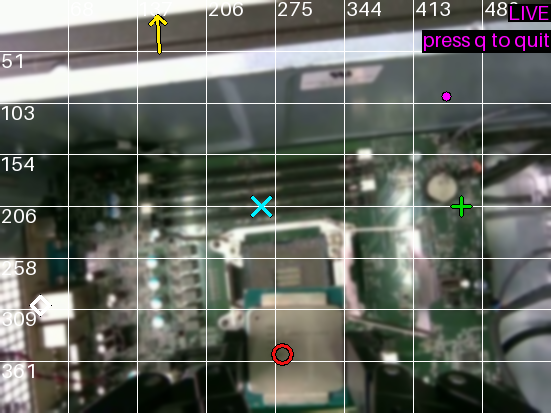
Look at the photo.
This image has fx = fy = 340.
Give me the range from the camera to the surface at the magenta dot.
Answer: ~16.9cm
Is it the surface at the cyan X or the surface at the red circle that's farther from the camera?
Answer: The surface at the cyan X
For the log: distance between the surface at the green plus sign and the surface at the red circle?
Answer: ~17.2cm
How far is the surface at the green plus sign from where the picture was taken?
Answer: ~23.9cm
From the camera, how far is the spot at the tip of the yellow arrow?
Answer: ~9.3cm
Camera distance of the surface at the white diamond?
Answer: ~21.2cm
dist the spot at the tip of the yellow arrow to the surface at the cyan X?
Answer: ~15.7cm
